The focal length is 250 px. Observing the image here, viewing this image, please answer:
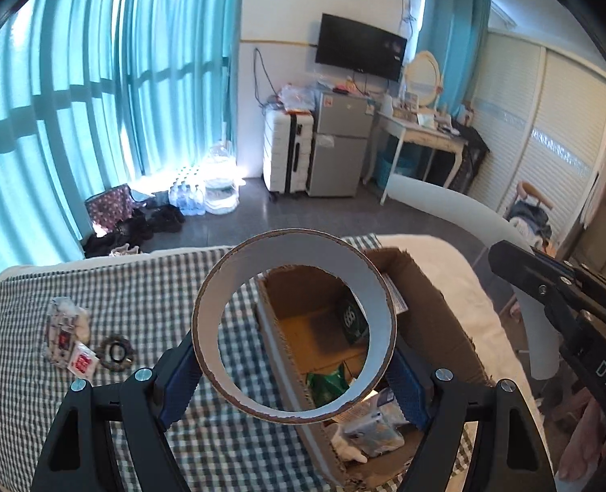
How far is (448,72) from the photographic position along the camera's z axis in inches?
59.89

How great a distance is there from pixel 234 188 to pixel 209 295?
59.64 inches

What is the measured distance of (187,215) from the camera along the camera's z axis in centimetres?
150.3

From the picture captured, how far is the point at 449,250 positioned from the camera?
2.002 feet

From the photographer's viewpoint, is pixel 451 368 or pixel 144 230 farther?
pixel 144 230

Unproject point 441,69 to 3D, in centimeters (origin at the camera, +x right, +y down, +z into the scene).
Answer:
(120.7, -153.2, 149.6)

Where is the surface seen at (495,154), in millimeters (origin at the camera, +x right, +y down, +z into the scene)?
(1763, -862, 1658)

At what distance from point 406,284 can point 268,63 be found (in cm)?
174.4

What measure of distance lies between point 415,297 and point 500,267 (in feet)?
0.947

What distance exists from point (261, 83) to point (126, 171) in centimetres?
123.4

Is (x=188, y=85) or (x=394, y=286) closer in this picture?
(x=394, y=286)

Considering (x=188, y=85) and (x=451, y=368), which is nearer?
(x=451, y=368)

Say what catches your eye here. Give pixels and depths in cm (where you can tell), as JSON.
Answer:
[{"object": "open cardboard box", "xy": [435, 309], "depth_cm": 31.3}, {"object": "checked cloth", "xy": [149, 300], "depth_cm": 38.6}, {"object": "suitcase", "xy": [289, 151], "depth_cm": 152.0}, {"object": "red sachet", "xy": [81, 360]}, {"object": "white cardboard tape ring", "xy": [221, 300]}, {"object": "dark ring", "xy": [117, 351]}]

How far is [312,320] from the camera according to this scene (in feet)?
1.321

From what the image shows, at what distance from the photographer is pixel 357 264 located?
10.8 centimetres

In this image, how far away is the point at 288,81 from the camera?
1.519 metres

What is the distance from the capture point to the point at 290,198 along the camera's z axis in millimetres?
1788

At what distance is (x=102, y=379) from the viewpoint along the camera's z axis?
0.867 ft
